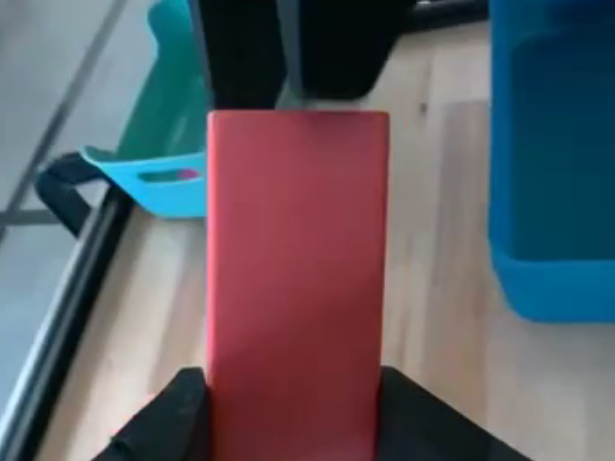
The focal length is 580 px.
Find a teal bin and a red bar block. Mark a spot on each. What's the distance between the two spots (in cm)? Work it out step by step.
Teal bin: at (155, 164), depth ≈ 37.6 cm
Red bar block: at (296, 160), depth ≈ 9.4 cm
Gap across the image ≈ 9.1 cm
Depth gap = 37.6 − 9.4 = 28.2 cm
Straight-line distance = √(gap across the image² + depth gap²) = √(9.1² + 28.2²) = 29.6 cm
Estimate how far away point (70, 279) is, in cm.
43.7
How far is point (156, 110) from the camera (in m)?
0.49
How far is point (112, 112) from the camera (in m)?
2.17
